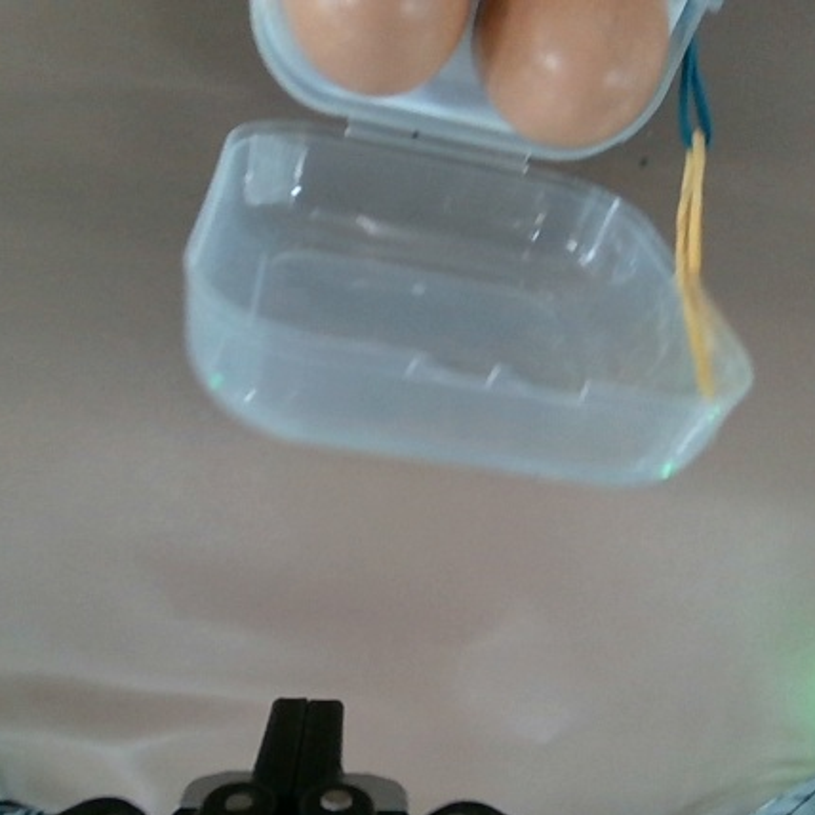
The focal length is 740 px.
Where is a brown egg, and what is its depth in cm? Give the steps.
Pixel: (570, 67)
Edge pixels: (480, 74), (663, 74)
Apparent span = 663 - 480 = 183 px
True span ≈ 4.0 cm
Depth = focal length · true span / apparent span = 740 · 4.0 / 183 = 16.2 cm
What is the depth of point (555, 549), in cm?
36.7
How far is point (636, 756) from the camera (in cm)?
55.8
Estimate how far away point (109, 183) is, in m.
0.227
